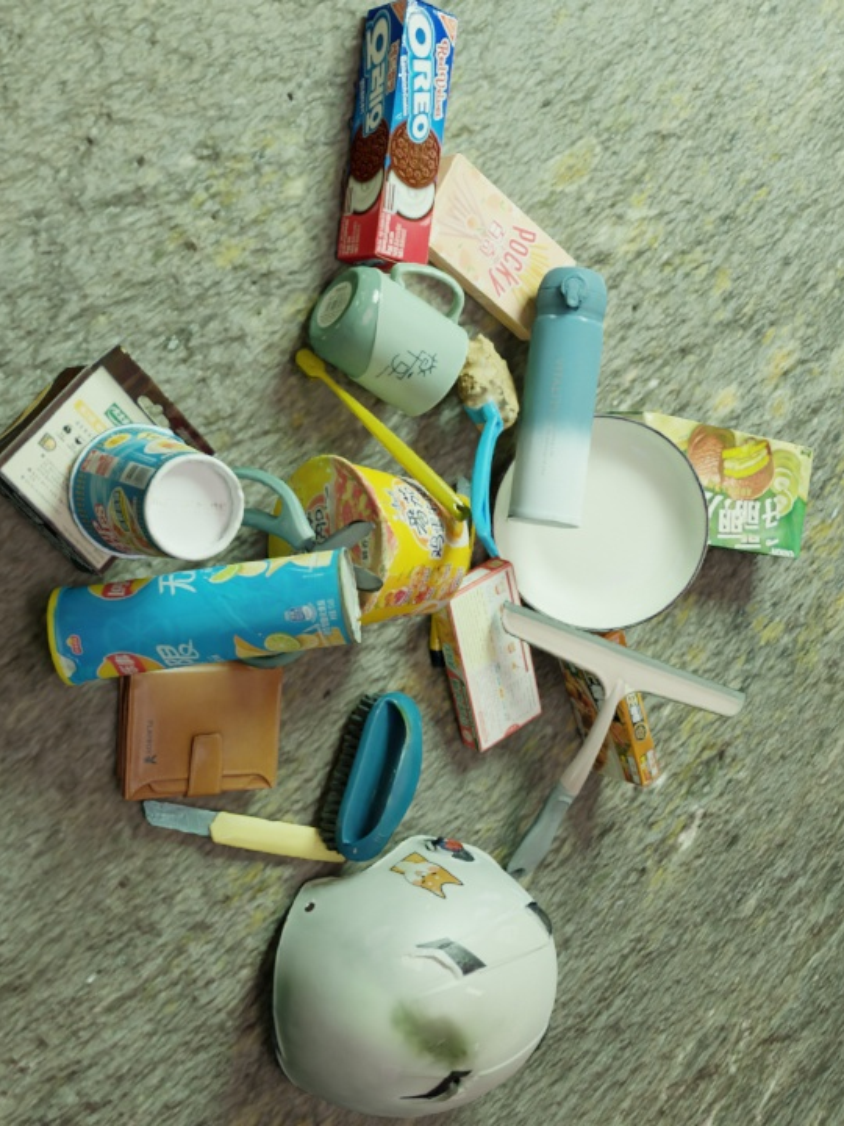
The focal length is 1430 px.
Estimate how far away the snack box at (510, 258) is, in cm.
123.4
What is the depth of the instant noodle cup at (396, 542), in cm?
113.2
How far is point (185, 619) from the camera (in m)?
0.981
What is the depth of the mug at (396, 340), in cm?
114.0
